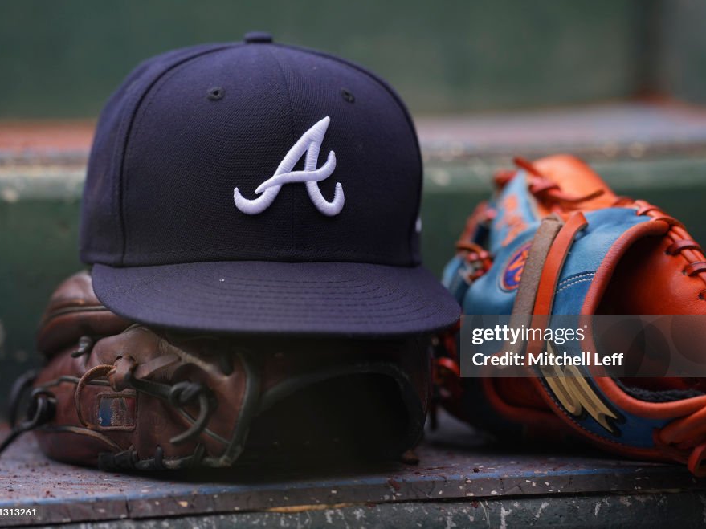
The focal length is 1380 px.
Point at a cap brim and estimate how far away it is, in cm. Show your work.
Location: (279, 298)
Edges: (95, 290), (457, 305)
Apparent span = sqrt((457 - 95)^2 + (305 - 290)^2) = 362 px
True span ≈ 18.5 cm
Distance = focal length * true span / apparent span = 1380 * 18.5 / 362 = 70.5 cm
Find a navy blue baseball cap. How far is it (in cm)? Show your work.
Location: (258, 197)
Edges: (91, 154), (459, 309)
Apparent span = sqrt((459 - 91)^2 + (309 - 154)^2) = 399 px
True span ≈ 21.3 cm
Distance = focal length * true span / apparent span = 1380 * 21.3 / 399 = 73.7 cm
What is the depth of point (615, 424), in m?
0.72
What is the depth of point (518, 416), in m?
0.79
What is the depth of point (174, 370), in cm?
70.2
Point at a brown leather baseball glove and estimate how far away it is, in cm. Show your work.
Location: (212, 391)
Edges: (18, 384), (426, 404)
Apparent span = sqrt((426 - 18)^2 + (404 - 384)^2) = 408 px
True span ≈ 21.7 cm
Distance = focal length * true span / apparent span = 1380 * 21.7 / 408 = 73.4 cm
